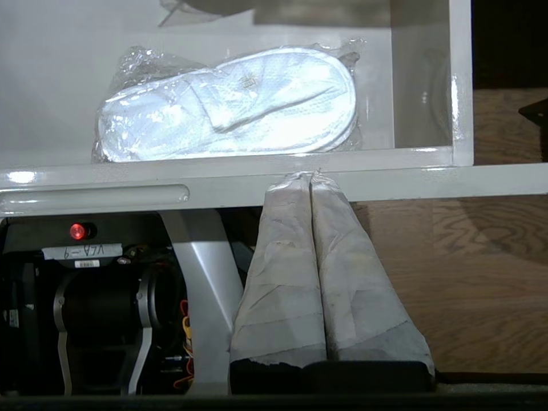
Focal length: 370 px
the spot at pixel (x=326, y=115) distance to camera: 36.6 centimeters
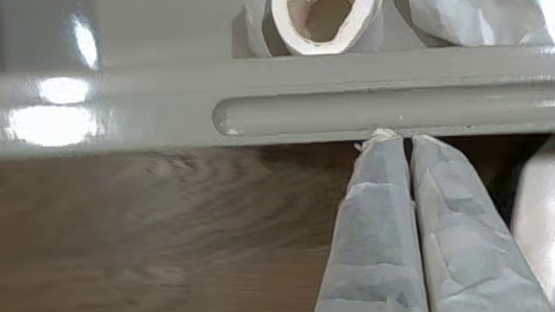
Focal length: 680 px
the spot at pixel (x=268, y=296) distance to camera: 83.7 centimeters
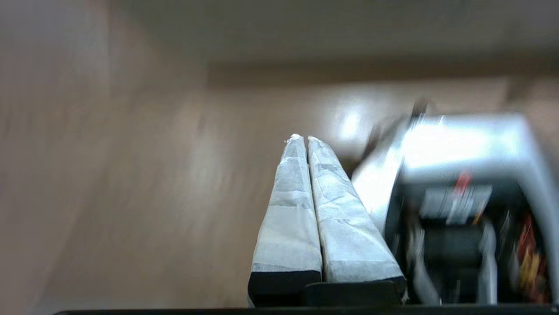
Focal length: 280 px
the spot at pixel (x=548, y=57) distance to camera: 45.5 centimeters
